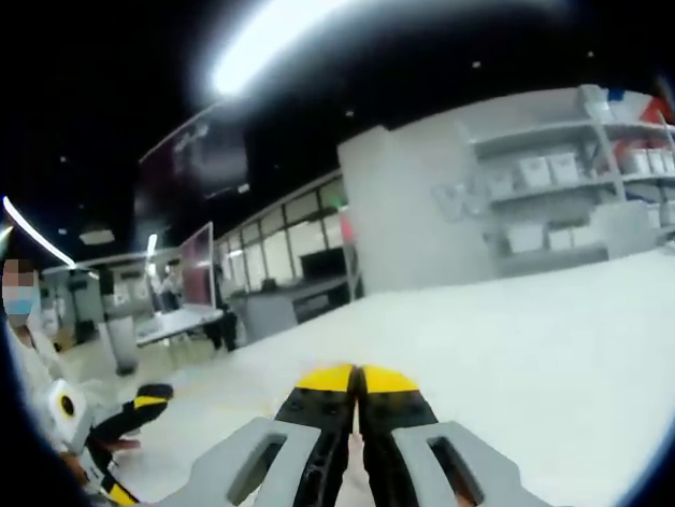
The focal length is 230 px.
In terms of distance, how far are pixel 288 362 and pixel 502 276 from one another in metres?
2.408

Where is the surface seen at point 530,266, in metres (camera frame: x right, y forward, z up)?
(1.874, 1.636, -0.110)

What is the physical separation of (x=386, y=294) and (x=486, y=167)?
1.979 meters

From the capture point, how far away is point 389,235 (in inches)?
109.34

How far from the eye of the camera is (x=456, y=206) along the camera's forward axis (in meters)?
2.369

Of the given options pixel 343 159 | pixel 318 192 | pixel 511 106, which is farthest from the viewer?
pixel 318 192

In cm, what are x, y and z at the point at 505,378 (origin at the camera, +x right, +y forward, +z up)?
(24.3, 22.7, -18.1)

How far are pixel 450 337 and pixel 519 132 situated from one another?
2.115 metres

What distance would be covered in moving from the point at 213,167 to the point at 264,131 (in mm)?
2599

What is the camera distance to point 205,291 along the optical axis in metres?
0.555

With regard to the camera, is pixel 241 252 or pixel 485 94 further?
pixel 241 252

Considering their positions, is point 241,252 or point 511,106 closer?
point 511,106

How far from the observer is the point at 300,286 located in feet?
8.233

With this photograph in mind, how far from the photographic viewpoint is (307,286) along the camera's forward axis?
2.446 m

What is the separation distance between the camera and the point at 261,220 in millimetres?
5030

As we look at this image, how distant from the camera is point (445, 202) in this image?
2432 millimetres

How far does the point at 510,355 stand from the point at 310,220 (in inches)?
161.09

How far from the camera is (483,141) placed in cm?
159.3

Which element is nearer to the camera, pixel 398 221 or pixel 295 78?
pixel 295 78

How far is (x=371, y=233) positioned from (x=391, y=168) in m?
0.870

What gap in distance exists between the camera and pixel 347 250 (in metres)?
2.855

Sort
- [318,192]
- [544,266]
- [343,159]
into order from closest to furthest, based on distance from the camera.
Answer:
[544,266], [343,159], [318,192]

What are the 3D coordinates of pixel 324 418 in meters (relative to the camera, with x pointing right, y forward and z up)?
(-0.005, 0.063, -0.056)
